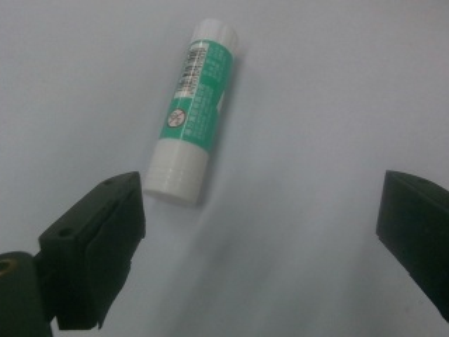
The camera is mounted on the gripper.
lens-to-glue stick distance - 140 mm
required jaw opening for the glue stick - 24 mm
